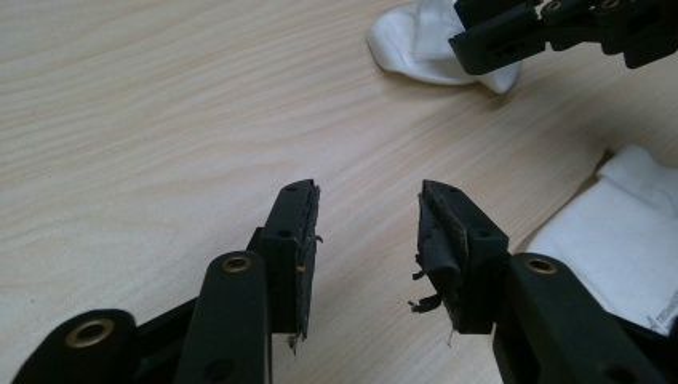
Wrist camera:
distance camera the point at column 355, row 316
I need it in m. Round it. 0.13 meters.
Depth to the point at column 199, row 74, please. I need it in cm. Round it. 18 centimeters.
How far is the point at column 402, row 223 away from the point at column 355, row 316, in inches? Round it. 2 inches.
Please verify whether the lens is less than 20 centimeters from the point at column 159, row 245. Yep.
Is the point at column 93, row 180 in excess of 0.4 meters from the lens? Nope.
